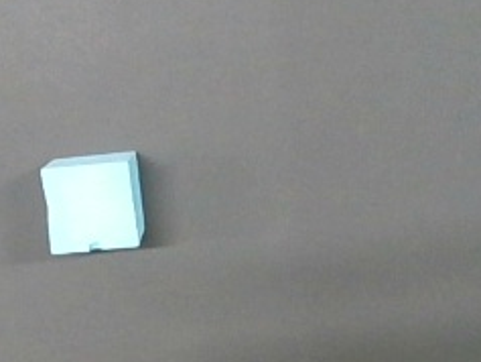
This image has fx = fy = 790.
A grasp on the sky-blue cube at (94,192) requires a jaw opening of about 6.5 cm.
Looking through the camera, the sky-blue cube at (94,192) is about 52.9 cm away.
